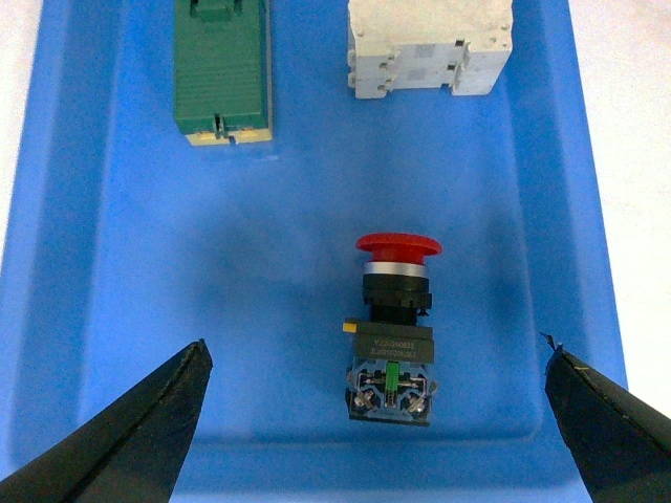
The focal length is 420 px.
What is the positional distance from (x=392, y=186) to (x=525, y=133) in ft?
0.24

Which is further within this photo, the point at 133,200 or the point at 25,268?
the point at 133,200

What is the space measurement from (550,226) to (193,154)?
182 millimetres

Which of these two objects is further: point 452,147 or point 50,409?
point 452,147

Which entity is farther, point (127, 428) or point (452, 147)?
point (452, 147)

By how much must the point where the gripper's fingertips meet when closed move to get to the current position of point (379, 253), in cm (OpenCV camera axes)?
(1.0, -2.3, 7.8)

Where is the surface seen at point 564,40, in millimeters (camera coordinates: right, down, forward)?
(110, -105, 199)

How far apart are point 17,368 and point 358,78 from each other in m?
0.20

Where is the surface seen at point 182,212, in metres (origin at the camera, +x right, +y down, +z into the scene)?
(-0.079, -0.024, 0.217)

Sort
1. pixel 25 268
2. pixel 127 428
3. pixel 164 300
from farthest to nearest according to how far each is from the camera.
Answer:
pixel 164 300 → pixel 25 268 → pixel 127 428

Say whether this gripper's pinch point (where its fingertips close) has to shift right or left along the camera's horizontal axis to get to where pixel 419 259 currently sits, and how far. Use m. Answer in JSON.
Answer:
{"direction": "right", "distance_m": 0.027}

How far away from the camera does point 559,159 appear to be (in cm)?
18.9

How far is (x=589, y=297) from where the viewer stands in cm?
17.3

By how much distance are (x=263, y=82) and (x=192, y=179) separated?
0.06 m

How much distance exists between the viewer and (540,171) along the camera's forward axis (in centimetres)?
20.0

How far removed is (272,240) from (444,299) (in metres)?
0.09

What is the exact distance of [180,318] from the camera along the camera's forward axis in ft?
0.67

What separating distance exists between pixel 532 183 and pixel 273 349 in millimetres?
150

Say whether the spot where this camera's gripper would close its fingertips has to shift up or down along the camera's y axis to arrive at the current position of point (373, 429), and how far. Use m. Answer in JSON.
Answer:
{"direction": "down", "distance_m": 0.057}

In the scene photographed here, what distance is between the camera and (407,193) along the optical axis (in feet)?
0.70

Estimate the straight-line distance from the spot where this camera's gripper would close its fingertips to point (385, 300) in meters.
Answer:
0.07

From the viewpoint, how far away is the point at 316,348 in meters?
0.20

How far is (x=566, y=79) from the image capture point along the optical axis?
19.5 cm

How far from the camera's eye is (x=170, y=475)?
84 millimetres

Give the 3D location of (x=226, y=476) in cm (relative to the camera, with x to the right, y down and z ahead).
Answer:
(-4.7, 9.6, 18.2)

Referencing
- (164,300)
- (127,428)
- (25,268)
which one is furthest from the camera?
(164,300)

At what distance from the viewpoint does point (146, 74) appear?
0.765 ft
